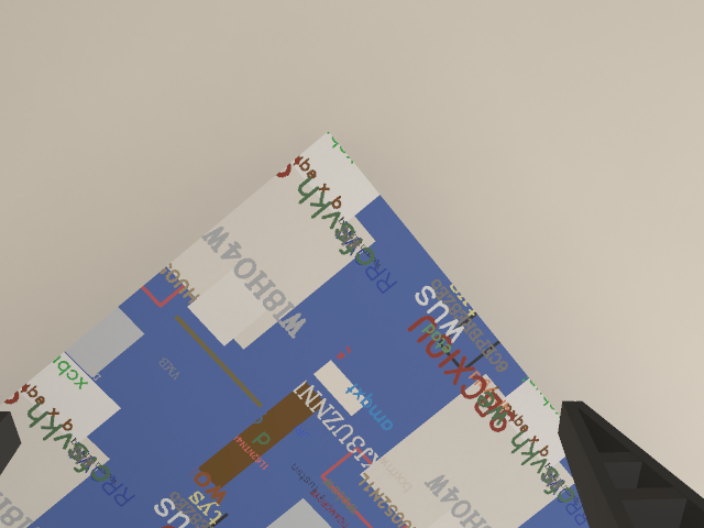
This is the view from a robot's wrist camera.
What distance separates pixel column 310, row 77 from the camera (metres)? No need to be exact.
The depth is 0.14 metres.

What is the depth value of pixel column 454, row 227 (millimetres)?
151 millimetres, roughly.

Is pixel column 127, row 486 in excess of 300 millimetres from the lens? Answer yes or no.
no

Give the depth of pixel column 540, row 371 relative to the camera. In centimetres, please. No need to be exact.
The depth is 16 centimetres.

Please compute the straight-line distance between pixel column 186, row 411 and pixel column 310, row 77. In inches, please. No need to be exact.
Approximately 3 inches.

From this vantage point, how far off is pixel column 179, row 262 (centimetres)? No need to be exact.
Roughly 12 centimetres.

